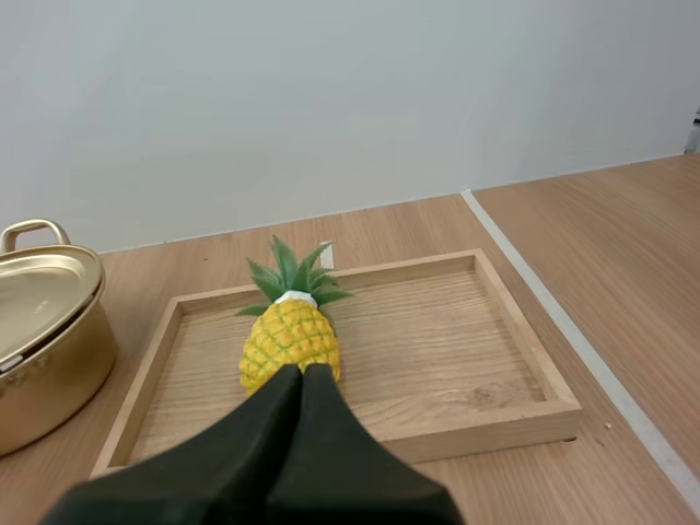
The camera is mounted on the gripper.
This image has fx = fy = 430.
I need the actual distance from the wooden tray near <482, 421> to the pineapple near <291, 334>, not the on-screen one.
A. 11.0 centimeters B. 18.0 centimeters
A
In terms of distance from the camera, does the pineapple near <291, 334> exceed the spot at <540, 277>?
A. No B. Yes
A
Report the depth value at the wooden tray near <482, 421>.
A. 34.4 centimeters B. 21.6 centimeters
B
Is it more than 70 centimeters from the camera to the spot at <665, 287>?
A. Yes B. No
B
